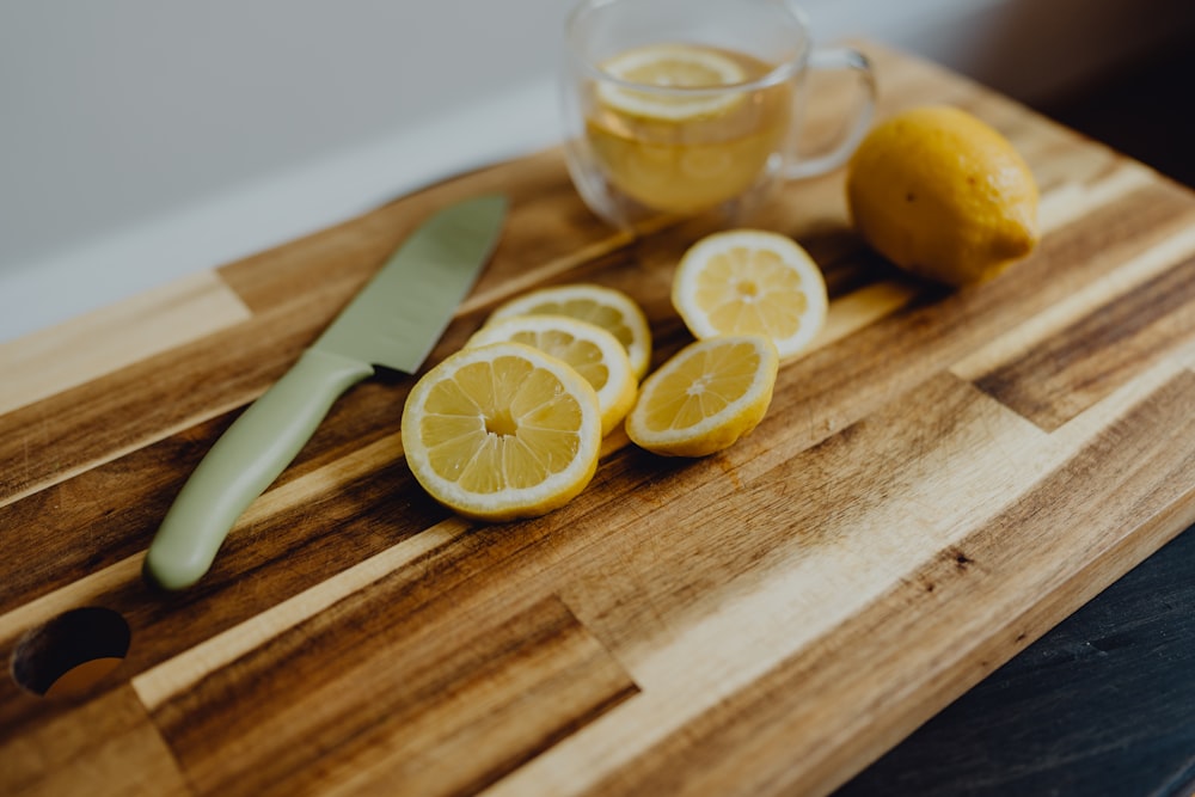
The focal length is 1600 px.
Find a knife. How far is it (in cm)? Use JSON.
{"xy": [323, 378], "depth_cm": 52.3}
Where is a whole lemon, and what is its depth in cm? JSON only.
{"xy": [942, 195], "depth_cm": 54.6}
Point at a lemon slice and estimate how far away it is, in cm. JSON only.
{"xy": [501, 431], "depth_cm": 49.0}
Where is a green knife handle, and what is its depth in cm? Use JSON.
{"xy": [245, 466], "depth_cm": 48.6}
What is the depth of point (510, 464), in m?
0.48
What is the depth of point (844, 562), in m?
0.48
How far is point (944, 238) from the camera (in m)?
0.55
